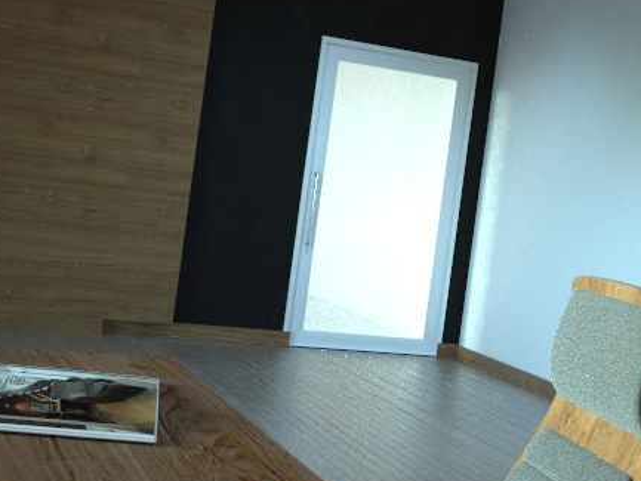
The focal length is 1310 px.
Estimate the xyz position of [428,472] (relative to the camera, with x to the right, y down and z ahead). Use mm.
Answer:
(469, 1004, 5702)

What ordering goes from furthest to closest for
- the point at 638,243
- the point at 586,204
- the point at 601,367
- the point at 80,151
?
the point at 80,151, the point at 586,204, the point at 638,243, the point at 601,367

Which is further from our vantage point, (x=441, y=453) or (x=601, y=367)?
(x=441, y=453)

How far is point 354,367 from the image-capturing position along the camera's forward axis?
855cm

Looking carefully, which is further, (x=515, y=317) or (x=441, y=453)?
(x=515, y=317)

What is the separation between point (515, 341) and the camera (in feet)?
28.8

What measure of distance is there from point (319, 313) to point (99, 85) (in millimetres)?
2176

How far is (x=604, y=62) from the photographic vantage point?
8022mm

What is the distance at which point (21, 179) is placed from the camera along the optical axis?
849 centimetres

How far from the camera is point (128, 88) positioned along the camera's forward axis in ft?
28.3

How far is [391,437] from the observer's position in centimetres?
640

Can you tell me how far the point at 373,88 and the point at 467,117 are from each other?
0.74 metres

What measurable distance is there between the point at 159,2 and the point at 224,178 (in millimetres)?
1243

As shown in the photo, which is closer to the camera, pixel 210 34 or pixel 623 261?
pixel 623 261

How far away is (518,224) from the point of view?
8.92 m

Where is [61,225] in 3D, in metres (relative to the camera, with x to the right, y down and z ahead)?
(-1.63, -0.10, 8.60)

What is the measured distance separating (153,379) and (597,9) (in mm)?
6279

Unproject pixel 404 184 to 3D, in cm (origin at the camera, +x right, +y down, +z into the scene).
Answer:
(61, -40, 942)

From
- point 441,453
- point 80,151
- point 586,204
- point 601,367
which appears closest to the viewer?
point 601,367

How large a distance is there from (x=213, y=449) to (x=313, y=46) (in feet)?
23.8

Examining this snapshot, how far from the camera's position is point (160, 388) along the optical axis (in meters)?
2.49

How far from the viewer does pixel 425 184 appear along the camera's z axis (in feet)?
31.1

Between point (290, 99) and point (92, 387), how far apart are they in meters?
6.94
